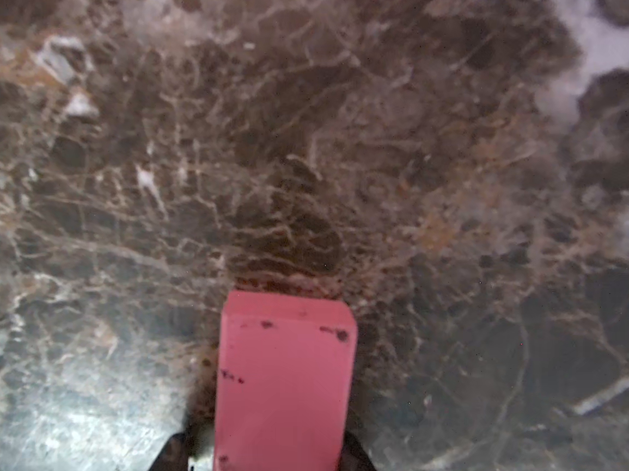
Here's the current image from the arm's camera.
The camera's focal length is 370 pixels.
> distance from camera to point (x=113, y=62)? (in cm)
7.7
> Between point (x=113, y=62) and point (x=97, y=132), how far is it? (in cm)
1.5
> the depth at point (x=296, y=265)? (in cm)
9.0
